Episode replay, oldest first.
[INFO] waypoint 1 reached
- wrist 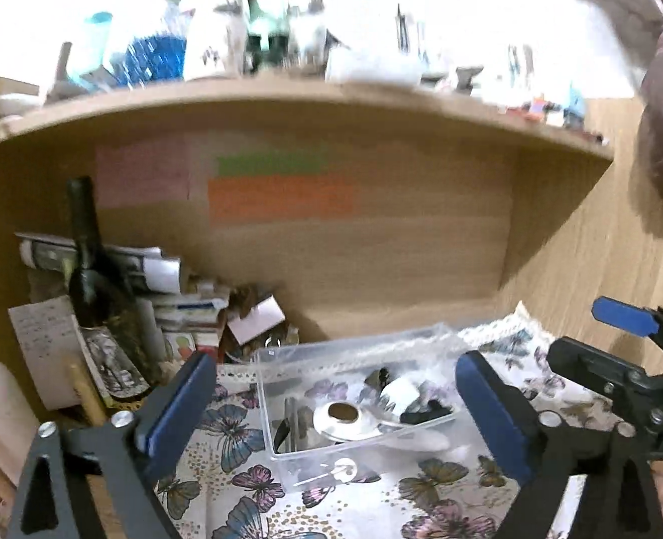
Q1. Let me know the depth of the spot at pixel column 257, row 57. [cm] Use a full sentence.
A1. In camera coordinates, the spot at pixel column 257, row 57 has a depth of 21.8 centimetres.

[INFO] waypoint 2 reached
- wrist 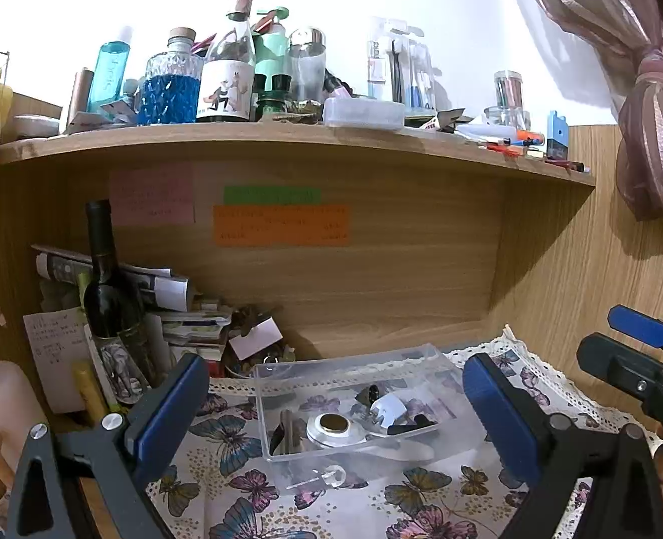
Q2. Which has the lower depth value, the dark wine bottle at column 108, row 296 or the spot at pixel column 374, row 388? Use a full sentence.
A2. Of the dark wine bottle at column 108, row 296 and the spot at pixel column 374, row 388, nearest the camera position is the dark wine bottle at column 108, row 296.

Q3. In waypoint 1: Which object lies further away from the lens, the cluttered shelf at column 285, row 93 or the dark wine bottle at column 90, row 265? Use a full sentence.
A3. Of the cluttered shelf at column 285, row 93 and the dark wine bottle at column 90, row 265, the one with the larger depth is the dark wine bottle.

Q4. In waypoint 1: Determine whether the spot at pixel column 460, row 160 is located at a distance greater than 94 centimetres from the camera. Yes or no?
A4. no

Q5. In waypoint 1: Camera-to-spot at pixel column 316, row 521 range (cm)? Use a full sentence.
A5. The spot at pixel column 316, row 521 appears at a camera distance of 20.5 centimetres.

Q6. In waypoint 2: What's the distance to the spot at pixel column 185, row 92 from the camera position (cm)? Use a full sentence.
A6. The spot at pixel column 185, row 92 appears at a camera distance of 22.5 centimetres.

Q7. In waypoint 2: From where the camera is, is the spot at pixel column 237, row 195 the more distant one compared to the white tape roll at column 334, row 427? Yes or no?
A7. yes

